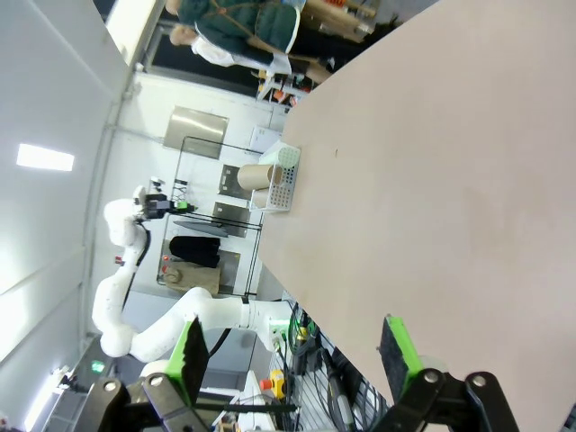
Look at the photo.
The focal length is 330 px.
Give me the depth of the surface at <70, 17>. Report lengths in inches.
66.0

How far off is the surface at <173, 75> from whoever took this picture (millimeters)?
3803

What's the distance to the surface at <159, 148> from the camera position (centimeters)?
384.9

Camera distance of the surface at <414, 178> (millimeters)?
425

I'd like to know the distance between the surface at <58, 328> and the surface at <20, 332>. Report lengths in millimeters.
1016

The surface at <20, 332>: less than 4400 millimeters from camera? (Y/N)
Y

